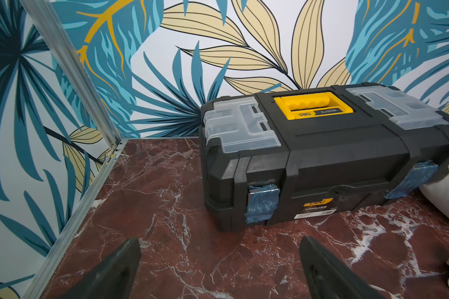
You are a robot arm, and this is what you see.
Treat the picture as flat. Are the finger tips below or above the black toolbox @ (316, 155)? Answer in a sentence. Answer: In the picture, the finger tips are below the black toolbox @ (316, 155).
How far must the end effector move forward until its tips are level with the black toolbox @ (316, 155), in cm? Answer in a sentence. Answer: Looking down the gripper's axis, the fingertips are behind the black toolbox @ (316, 155) by 13.7 cm.
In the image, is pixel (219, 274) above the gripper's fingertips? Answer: No.
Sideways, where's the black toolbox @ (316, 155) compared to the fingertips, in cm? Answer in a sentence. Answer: The TCP must translate sideways to align with the black toolbox @ (316, 155), by 13.2 cm right.
